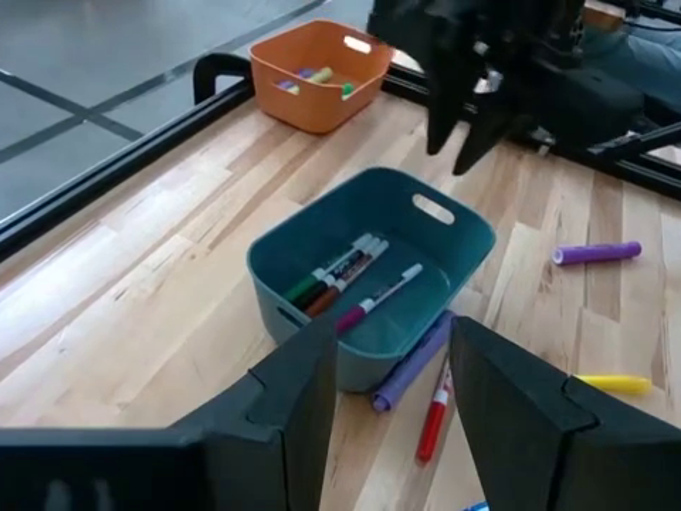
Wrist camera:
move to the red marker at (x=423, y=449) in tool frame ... Right 37 millimeters, down 193 millimeters, forward 175 millimeters.
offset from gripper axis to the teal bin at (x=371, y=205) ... Right 1 millimeter, down 54 millimeters.
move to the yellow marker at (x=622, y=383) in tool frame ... Right 226 millimeters, down 191 millimeters, forward 253 millimeters.
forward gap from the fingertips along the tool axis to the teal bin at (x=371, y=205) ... 370 millimeters.
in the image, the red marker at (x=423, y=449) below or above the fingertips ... Below.
